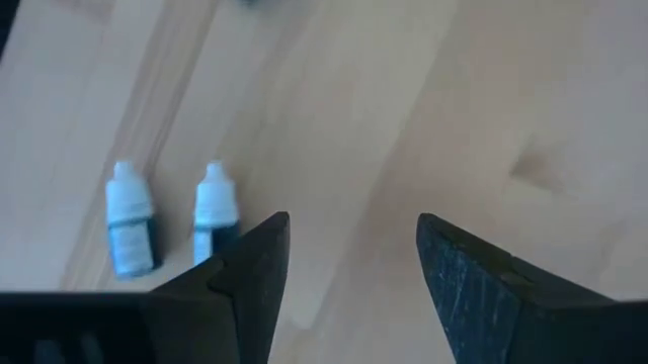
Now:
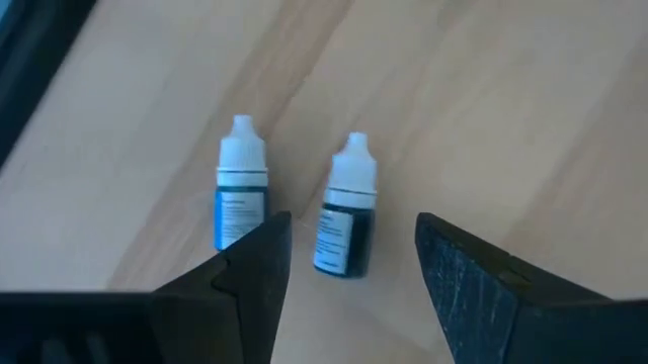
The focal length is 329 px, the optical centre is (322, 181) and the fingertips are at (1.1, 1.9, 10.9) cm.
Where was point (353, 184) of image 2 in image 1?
[214, 206]
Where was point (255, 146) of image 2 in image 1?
[137, 184]
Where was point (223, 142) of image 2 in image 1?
[107, 186]
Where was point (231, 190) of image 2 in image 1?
[118, 225]
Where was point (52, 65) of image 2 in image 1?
out of view
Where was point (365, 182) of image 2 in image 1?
[224, 203]
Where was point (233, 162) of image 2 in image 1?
[117, 202]
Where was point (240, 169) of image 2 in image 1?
[124, 207]
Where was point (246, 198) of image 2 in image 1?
[132, 230]
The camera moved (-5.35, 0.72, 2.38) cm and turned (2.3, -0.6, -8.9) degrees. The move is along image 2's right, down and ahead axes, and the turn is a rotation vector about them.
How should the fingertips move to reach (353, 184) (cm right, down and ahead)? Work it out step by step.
Same point in image 1: (214, 206)
Lens distortion: small
Corrected for the turn = (214, 206) rotated by (-2.3, 0.6, 8.9) degrees = (214, 202)
Parallax in x = 214 - 353 = -139 px
Pixels from centre = 214 - 322 = -108 px
Depth = (focal length · move right - pixels from centre · move ahead) / parallax = (329 · (-5.35) - (-108) · 2.38) / (-139) = (-1760.15 - (-257.04)) / (-139) = -1503.11 / (-139) = 10.8 cm
Right of the camera = (x - centre x) · depth / focal length = (353 - 322) · 10.8 / 329 = 1.0 cm
Down from the camera = (y - centre y) · depth / focal length = (184 - 181) · 10.8 / 329 = 0.1 cm
Offset = (right, down, depth) - fingertips = (1.0, 0.1, 10.8) - (1.1, 1.9, 10.9) = (-0.1, -1.8, -0.1) cm
Is that point where the fingertips would close? maybe
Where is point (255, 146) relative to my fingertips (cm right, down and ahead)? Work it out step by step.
Same point in image 1: (137, 184)
Lens distortion: small
Corrected for the turn = (137, 184) rotated by (-2.3, 0.6, 8.9) degrees = (142, 169)
Parallax in x = 142 - 255 = -113 px
Pixels from centre = 142 - 322 = -180 px
Depth = (focal length · move right - pixels from centre · move ahead) / parallax = (329 · (-5.35) - (-180) · 2.38) / (-113) = (-1760.15 - (-428.4)) / (-113) = -1331.75 / (-113) = 11.8 cm
Right of the camera = (x - centre x) · depth / focal length = (255 - 322) · 11.8 / 329 = -2.4 cm
Down from the camera = (y - centre y) · depth / focal length = (146 - 181) · 11.8 / 329 = -1.3 cm
Offset = (right, down, depth) - fingertips = (-2.4, -1.3, 11.8) - (1.1, 1.9, 10.9) = (-3.5, -3.2, 0.9) cm
Is that point where the fingertips would close? no
